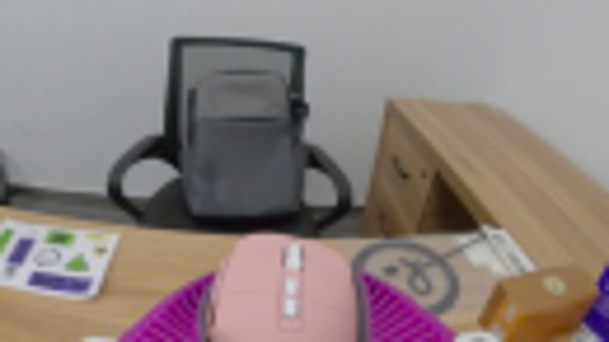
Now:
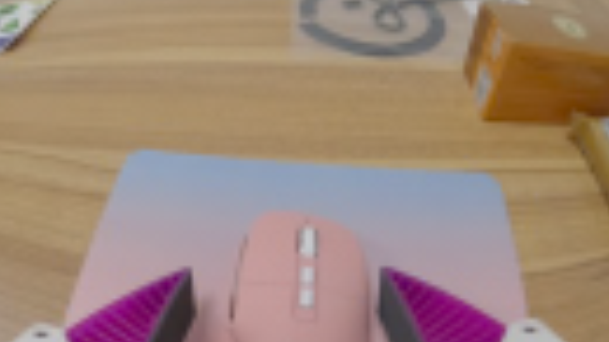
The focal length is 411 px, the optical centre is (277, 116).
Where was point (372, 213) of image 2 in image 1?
out of view
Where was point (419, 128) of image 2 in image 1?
out of view
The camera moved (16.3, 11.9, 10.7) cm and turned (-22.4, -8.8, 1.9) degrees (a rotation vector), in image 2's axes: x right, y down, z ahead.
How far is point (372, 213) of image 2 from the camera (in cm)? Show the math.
Same point in image 1: out of view, so can't triangulate
Estimated depth ≈ 24.1 cm
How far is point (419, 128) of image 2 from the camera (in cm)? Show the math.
Same point in image 1: out of view, so can't triangulate
Estimated depth ≈ 29.9 cm
